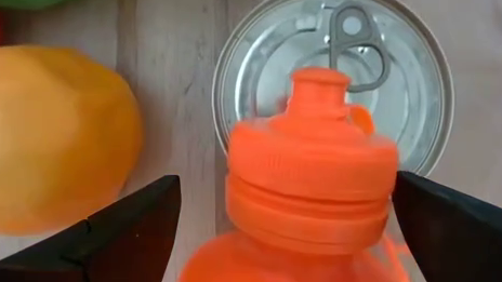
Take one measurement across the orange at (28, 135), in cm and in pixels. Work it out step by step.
Actual size ≈ 6.1 cm
Edges: (28, 45), (28, 233)
Apparent size = 233 − 45 = 188 px
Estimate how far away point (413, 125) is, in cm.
12.3
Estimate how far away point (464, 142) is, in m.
0.165
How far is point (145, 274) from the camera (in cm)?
8.1
